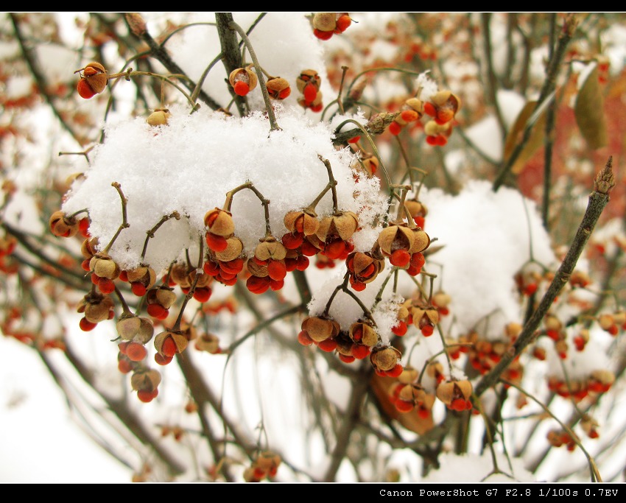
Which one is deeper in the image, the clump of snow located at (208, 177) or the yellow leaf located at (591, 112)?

the yellow leaf

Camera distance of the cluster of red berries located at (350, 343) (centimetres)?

13.7cm

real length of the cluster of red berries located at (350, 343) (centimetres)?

2.4cm

